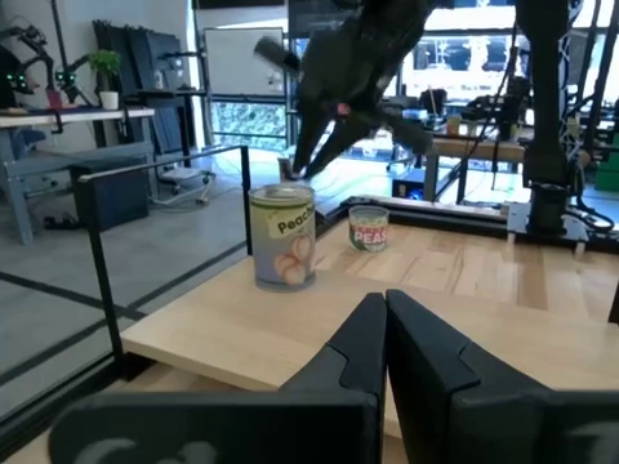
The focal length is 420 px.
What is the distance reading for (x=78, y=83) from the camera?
3505mm

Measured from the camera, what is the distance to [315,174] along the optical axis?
399mm

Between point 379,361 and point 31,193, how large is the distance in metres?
3.780

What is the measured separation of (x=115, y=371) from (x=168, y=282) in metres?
2.104

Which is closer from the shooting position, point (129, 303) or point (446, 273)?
point (446, 273)

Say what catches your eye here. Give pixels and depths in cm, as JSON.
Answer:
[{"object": "peach-labelled can", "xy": [283, 232], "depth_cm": 40.7}]

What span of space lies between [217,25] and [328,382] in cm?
502.8

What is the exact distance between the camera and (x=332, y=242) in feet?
2.215

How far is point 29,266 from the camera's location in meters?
2.652

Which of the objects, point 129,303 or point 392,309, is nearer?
point 392,309

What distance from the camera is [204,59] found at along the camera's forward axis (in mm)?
4375

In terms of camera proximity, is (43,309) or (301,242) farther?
(43,309)

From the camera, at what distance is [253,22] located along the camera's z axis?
4.386 metres

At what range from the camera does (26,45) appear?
10.744 feet

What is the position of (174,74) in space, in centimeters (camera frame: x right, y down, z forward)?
(-132.0, -156.0, 425.0)

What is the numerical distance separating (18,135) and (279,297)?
11.708 ft

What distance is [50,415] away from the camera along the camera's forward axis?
1.085 ft

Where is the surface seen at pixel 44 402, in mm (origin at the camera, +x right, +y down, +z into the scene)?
(-202, 131, 333)
